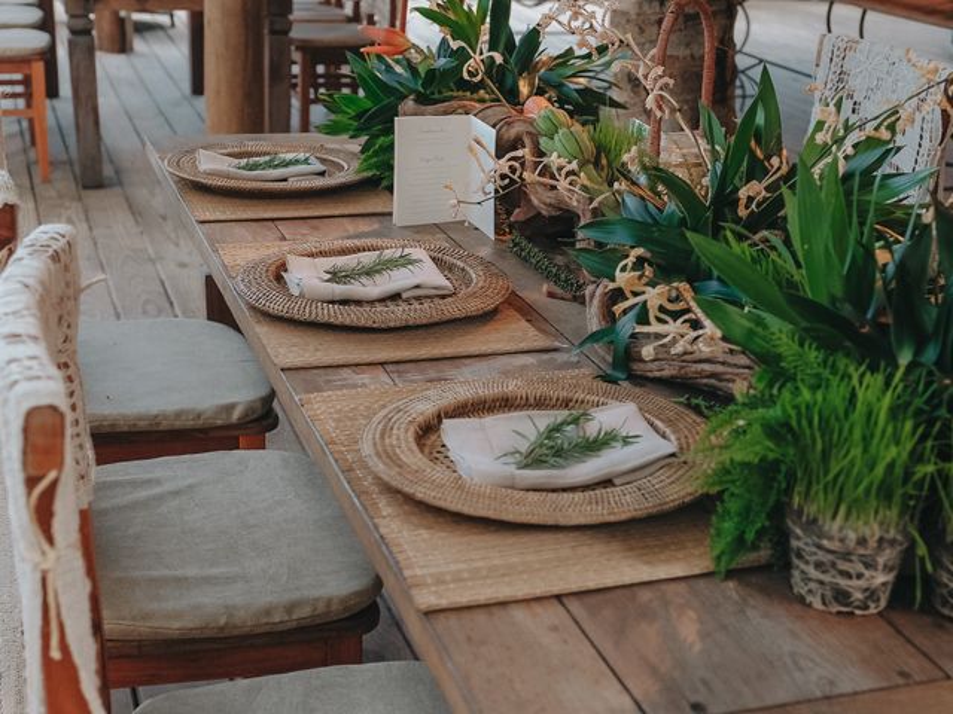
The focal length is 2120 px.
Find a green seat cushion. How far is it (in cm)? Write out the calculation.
Position in the image: (224, 546)
Endpoints: (96, 540), (364, 555)
Apparent span = sqrt((364 - 96)^2 + (555 - 540)^2) = 268 px
True span ≈ 30.8 cm
Distance from the camera = focal length * true span / apparent span = 2120 * 30.8 / 268 = 243.6 cm
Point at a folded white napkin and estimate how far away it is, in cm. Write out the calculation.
Position in the image: (504, 439)
Endpoints: (447, 448), (673, 448)
Apparent span = 673 - 447 = 226 px
True span ≈ 23.2 cm
Distance from the camera = focal length * true span / apparent span = 2120 * 23.2 / 226 = 217.6 cm
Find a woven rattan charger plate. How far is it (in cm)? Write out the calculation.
Position in the image: (447, 490)
Endpoints: (361, 445), (691, 466)
Apparent span = sqrt((691 - 361)^2 + (466 - 445)^2) = 331 px
True span ≈ 33.8 cm
Distance from the camera = focal length * true span / apparent span = 2120 * 33.8 / 331 = 216.5 cm
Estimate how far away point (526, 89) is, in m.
3.16
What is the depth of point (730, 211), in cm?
239.6
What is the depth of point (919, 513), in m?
1.95
